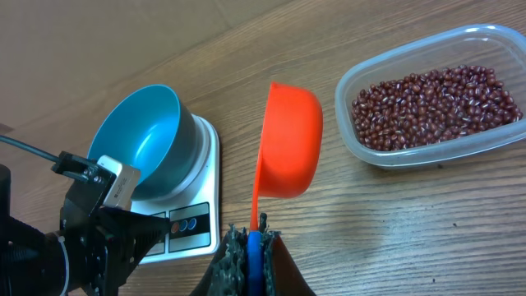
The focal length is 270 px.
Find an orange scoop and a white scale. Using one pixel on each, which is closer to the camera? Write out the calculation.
Orange scoop: at (292, 122), depth ≈ 12.4 cm
White scale: at (189, 205), depth ≈ 35.8 cm
Compare the depths: 12.4 < 35.8
Closer: orange scoop
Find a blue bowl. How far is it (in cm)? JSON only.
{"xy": [145, 136], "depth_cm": 42.7}
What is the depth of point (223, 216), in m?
0.354
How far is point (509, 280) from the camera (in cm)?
21.2
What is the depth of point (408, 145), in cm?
24.4
